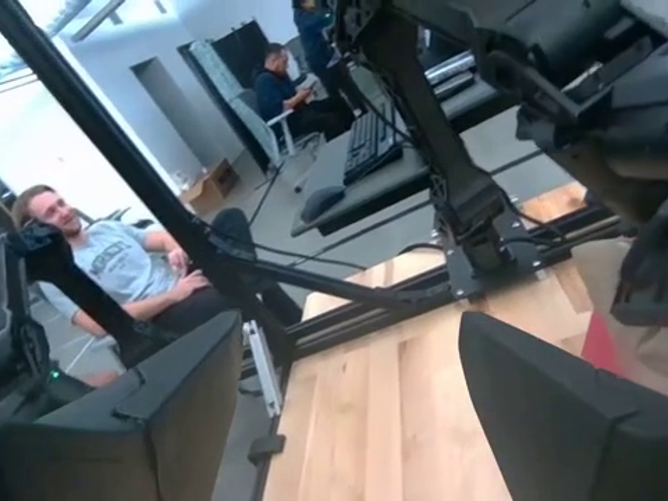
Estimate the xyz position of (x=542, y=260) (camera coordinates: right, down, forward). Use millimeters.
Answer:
(283, 14, 627)

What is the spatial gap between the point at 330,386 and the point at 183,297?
50.82 inches

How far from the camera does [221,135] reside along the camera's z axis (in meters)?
5.603

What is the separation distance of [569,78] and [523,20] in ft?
0.152

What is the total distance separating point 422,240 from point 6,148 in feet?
16.433

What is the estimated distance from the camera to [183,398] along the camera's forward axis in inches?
2.62

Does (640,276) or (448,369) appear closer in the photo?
(640,276)

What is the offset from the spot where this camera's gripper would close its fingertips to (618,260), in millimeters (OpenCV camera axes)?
(231, -10, 275)

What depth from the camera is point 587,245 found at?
41.1cm

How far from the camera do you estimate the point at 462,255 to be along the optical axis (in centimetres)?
71.7

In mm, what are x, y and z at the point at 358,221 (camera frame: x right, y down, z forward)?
(57, -69, 1095)

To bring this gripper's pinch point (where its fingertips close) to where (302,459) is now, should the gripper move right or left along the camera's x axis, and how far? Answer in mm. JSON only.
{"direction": "left", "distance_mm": 47}

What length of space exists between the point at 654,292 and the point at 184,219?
55.1 cm

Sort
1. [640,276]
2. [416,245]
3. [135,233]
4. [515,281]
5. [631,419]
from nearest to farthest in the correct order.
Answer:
[631,419] < [640,276] < [515,281] < [416,245] < [135,233]

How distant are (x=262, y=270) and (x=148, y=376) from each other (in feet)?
2.035

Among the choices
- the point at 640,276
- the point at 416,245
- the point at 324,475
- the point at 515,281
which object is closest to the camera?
the point at 640,276

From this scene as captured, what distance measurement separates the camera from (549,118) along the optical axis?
292 mm

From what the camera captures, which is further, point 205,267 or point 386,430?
point 205,267

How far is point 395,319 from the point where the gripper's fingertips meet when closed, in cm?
61.8

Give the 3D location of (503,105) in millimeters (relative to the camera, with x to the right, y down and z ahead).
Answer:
(328, -283, 893)

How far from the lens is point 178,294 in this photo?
1827 millimetres

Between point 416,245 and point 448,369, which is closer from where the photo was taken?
point 448,369

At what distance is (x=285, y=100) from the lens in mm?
4338

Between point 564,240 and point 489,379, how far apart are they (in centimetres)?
62.2

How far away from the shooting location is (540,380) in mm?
76

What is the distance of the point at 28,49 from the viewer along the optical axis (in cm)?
52.6

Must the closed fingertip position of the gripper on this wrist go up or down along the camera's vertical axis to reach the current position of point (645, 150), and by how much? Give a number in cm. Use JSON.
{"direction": "up", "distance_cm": 7.3}
